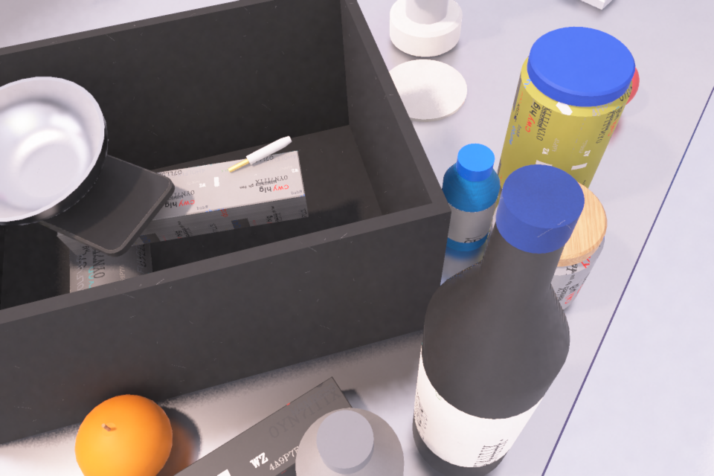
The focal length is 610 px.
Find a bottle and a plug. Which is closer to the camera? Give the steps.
Bottle: pixel (349, 446), depth ≈ 31.4 cm
Plug: pixel (262, 152), depth ≈ 49.2 cm
Comparison: 31.4 < 49.2
Closer: bottle
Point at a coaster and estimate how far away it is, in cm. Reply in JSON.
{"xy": [429, 89], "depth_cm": 68.1}
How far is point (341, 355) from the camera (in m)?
0.514
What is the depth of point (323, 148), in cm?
64.1
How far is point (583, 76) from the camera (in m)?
0.470
